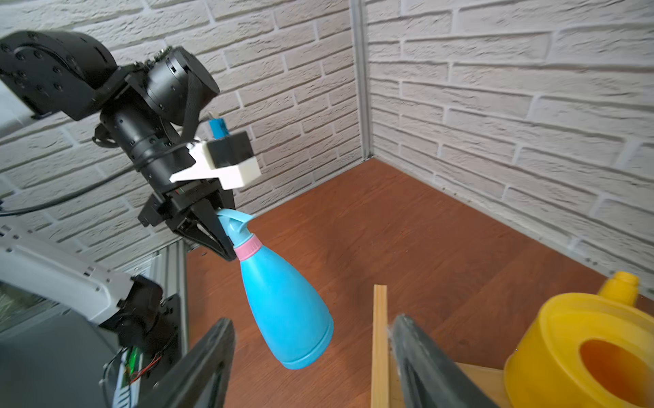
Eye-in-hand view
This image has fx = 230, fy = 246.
The side offset from the fingertips to the blue pressure sprayer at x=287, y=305 works out to 1.3 inches to the left.
